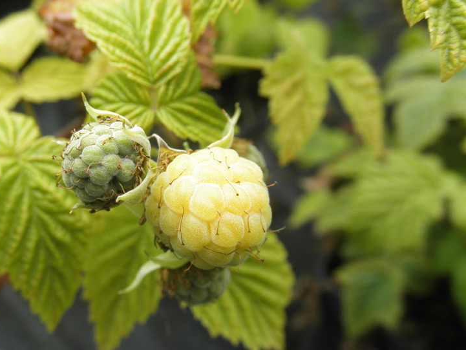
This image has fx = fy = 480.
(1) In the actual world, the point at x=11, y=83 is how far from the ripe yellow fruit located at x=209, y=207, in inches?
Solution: Approximately 3.0 in.
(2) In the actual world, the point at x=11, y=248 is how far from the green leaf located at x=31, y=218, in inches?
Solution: Approximately 0.2 in.
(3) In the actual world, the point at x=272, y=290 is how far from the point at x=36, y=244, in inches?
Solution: Approximately 1.9 in.
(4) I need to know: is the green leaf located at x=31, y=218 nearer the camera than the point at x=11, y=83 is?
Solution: Yes.
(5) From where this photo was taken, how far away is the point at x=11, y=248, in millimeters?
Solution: Approximately 79 mm.
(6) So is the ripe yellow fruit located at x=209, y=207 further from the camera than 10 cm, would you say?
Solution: No.
